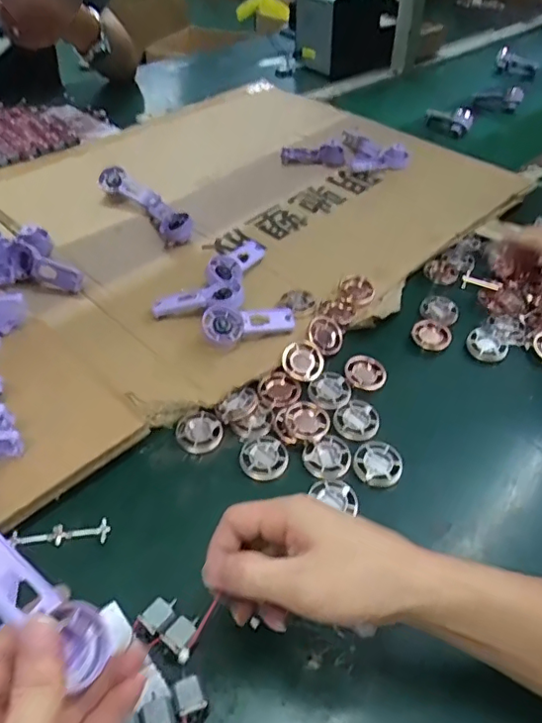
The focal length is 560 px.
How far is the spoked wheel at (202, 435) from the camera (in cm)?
48.7
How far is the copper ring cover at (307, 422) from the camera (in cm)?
48.7
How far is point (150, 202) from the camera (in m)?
0.691
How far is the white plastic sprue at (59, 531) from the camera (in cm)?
42.0
